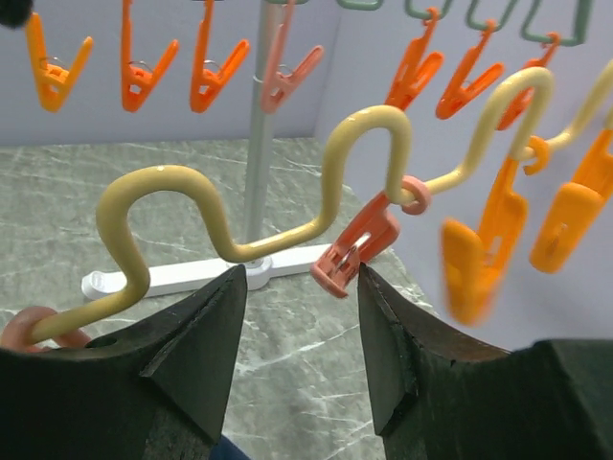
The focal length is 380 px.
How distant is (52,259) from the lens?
0.457 meters

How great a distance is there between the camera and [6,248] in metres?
0.456

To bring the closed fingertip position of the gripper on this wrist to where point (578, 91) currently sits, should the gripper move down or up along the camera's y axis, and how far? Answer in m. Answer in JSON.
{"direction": "up", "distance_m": 0.138}

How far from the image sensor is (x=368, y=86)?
2.051ft

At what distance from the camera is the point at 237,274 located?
0.137 m

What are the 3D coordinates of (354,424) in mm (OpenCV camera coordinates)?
(41, 197, 377)

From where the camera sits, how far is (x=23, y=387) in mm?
41

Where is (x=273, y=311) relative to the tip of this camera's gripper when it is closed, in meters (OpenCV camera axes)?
(-0.044, 0.084, 0.310)

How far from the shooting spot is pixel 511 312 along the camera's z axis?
1.321 feet

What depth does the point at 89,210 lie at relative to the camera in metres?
0.529

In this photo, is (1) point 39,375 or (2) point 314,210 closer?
(1) point 39,375

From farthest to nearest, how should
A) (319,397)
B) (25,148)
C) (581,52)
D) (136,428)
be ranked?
(25,148), (319,397), (581,52), (136,428)

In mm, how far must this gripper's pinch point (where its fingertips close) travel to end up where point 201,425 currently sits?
68

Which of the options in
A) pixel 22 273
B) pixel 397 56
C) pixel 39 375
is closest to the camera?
pixel 39 375

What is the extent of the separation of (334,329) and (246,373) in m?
0.118

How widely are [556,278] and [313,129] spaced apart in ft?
1.908

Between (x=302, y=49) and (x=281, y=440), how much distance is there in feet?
2.083

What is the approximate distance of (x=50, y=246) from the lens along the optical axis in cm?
47.0

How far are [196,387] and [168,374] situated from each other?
0.066 feet

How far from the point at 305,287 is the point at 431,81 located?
12.59 inches

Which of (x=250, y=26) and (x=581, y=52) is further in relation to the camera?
(x=250, y=26)

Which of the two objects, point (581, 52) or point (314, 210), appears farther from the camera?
point (314, 210)

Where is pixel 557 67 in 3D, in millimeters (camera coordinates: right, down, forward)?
(224, -147, 341)

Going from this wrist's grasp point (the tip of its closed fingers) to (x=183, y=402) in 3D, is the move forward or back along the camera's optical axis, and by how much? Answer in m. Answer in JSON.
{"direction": "back", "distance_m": 0.069}

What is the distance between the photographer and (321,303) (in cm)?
48.1

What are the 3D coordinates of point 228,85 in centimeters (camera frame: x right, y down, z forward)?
(-15.7, -26.2, 68.9)

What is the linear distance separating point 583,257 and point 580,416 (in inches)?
14.74
